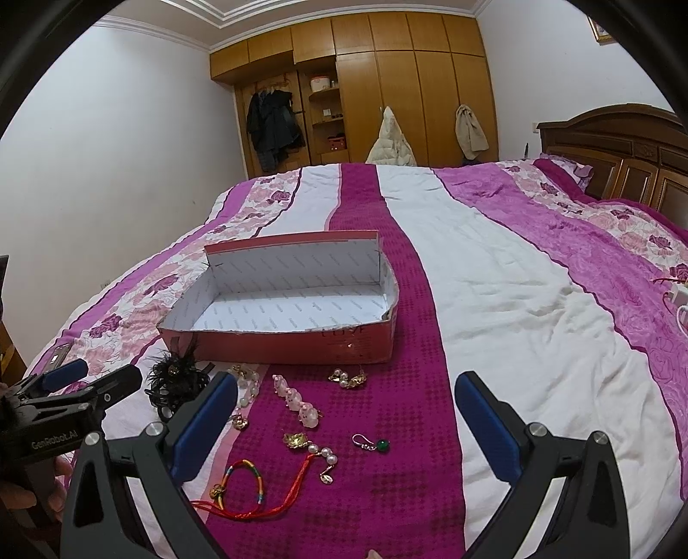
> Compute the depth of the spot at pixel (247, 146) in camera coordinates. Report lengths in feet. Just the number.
9.3
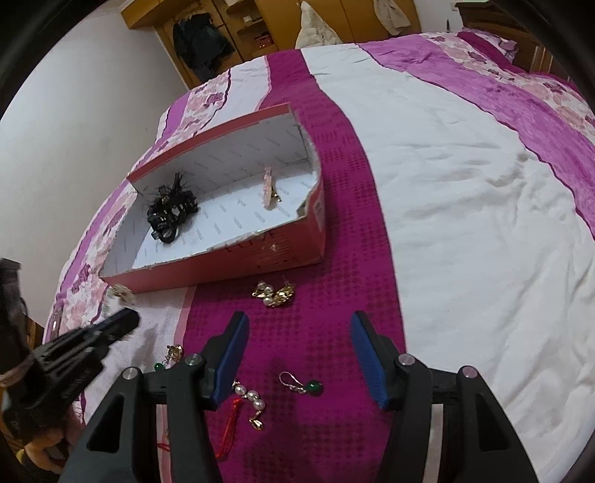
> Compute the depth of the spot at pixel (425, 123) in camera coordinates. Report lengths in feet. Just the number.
0.8
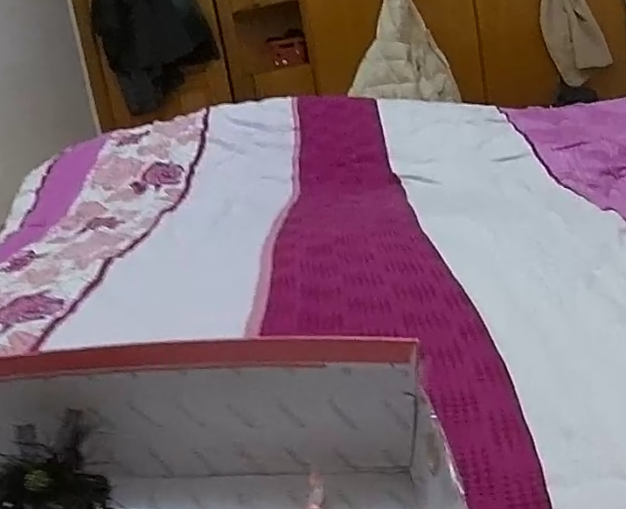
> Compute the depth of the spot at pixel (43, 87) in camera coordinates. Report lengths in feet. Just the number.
8.5
